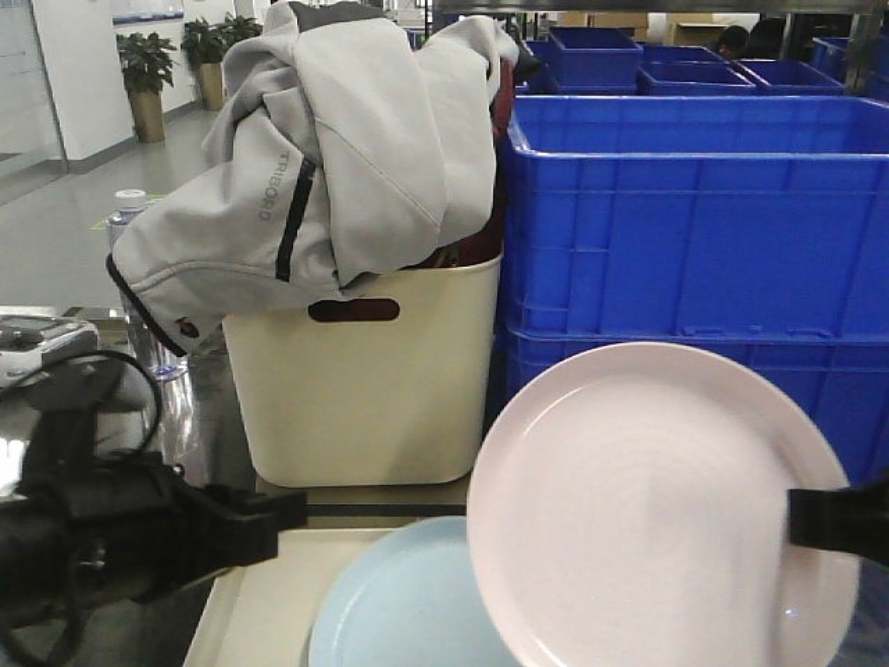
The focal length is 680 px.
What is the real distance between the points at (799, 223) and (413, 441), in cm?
37.9
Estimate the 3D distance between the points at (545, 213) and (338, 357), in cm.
21.4
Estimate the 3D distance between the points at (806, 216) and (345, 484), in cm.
46.8
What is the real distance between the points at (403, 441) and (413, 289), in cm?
15.3
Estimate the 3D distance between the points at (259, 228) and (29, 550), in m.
0.237
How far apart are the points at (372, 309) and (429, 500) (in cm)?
20.6
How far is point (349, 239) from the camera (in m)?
0.455
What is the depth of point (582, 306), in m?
0.590
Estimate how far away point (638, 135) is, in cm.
82.3
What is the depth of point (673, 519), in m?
0.347
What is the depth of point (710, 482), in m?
0.352
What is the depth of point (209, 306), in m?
0.488
